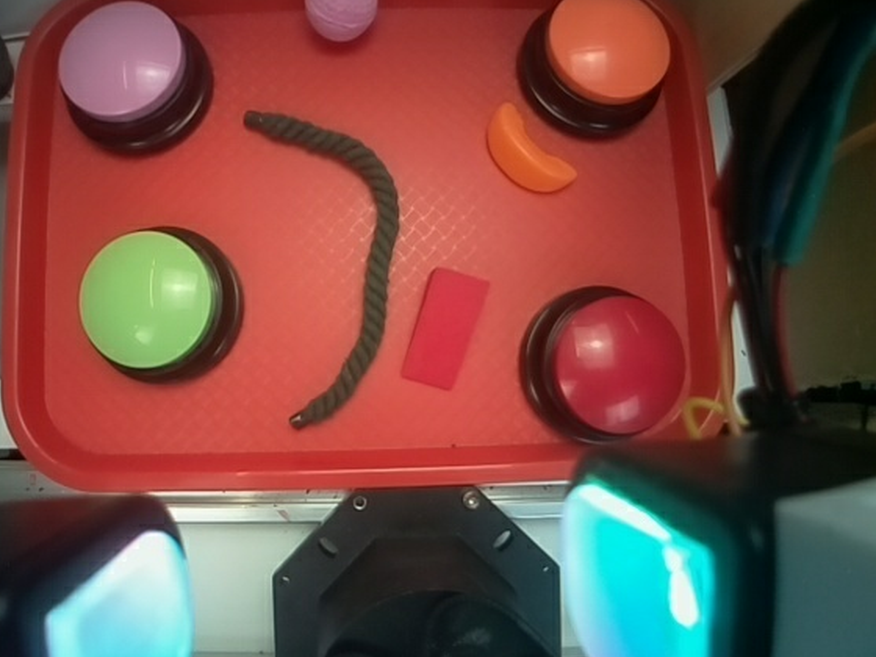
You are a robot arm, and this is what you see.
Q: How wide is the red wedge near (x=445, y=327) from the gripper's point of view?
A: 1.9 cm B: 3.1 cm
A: B
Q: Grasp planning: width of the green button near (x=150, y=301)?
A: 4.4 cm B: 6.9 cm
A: B
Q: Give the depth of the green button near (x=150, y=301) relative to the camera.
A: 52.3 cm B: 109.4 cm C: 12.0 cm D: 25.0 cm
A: D
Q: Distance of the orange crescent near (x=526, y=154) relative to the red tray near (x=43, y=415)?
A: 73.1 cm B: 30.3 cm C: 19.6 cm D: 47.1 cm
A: B
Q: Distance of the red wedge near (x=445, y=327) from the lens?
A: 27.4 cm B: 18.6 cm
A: A
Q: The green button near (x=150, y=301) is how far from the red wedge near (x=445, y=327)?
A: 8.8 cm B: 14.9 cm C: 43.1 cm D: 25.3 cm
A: B
